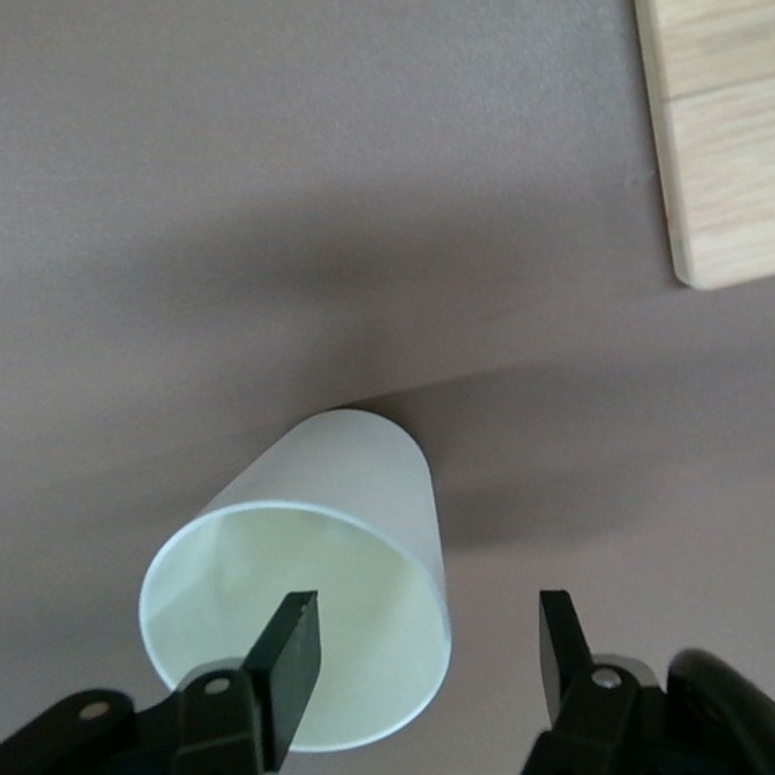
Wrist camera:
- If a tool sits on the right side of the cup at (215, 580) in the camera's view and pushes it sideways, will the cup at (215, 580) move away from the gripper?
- yes
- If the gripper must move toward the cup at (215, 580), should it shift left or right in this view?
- left
